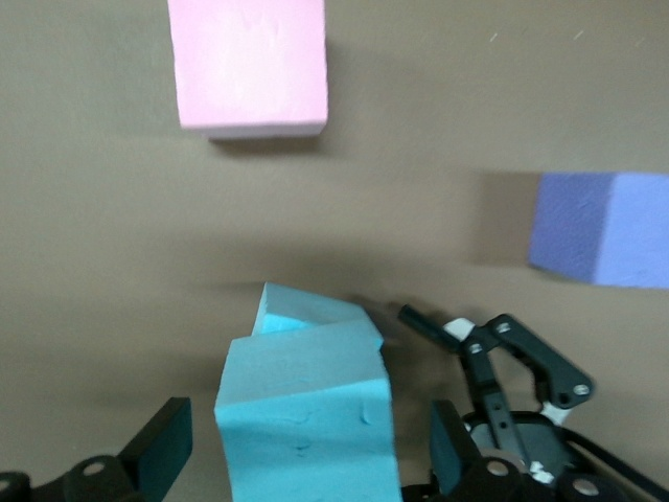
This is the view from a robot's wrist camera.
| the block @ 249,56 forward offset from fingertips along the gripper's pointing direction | 1.3 cm. |
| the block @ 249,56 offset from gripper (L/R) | 2.6 cm left. |
